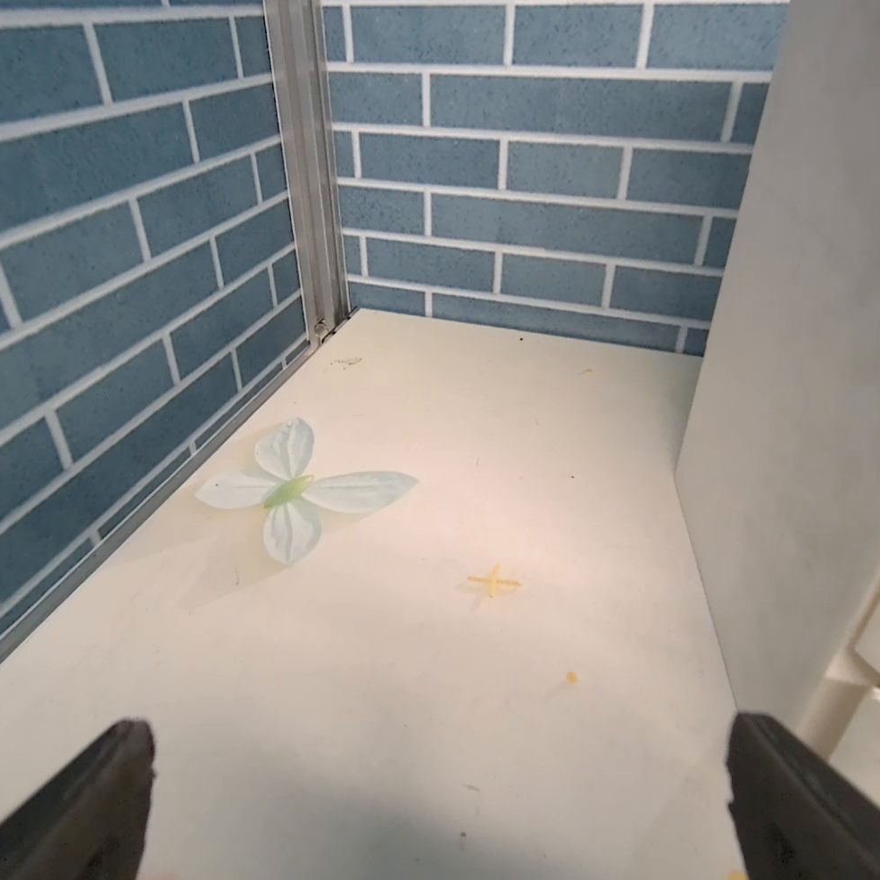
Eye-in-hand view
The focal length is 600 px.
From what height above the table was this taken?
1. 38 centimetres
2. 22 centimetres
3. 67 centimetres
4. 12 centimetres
2
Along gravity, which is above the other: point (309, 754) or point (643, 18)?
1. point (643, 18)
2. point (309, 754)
1
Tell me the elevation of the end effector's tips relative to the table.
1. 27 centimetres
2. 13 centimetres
2
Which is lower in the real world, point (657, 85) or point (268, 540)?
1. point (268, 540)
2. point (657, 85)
1
